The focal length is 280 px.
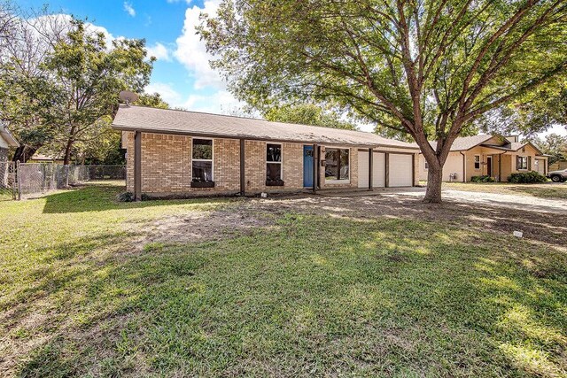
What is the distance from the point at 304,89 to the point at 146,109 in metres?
7.97

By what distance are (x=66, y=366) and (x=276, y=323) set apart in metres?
1.59

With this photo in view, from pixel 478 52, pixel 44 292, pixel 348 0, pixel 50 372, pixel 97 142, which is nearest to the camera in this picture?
pixel 50 372

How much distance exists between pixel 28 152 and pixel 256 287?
86.6 feet

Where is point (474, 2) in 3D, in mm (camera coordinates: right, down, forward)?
(5848, -5725, 8664)

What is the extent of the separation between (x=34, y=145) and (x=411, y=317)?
74.9 feet

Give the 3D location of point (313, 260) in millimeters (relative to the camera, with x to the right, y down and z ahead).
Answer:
(443, 1071, 4223)

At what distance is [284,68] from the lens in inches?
365

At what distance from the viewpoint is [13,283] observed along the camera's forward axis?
3355 mm

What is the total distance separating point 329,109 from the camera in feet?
44.5

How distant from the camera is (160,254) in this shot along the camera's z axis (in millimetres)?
4398

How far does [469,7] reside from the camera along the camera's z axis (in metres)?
8.85

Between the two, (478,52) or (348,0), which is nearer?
(348,0)

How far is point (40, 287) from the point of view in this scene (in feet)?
10.7

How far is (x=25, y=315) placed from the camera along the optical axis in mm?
2697

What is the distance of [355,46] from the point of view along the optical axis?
9133mm

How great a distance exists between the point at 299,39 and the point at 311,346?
26.2 feet

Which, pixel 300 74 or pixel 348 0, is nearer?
pixel 348 0

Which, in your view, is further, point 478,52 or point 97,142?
point 97,142

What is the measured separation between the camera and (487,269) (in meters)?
3.94

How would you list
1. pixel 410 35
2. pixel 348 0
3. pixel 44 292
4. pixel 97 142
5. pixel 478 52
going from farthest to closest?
pixel 97 142
pixel 410 35
pixel 478 52
pixel 348 0
pixel 44 292

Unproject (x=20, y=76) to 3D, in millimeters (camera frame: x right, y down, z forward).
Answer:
(-15278, -6544, 16453)

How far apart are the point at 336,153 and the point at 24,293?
49.0 ft
